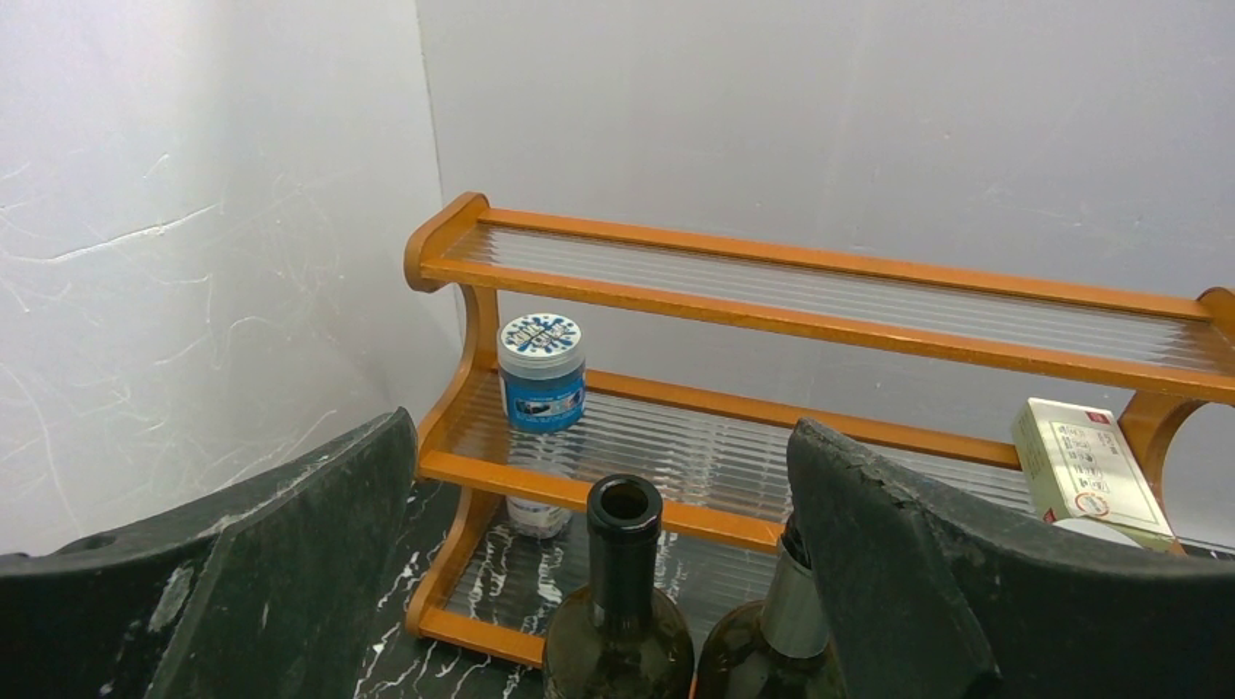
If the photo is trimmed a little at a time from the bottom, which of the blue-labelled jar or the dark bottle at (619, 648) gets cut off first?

the dark bottle

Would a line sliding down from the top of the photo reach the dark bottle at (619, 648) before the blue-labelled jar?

no

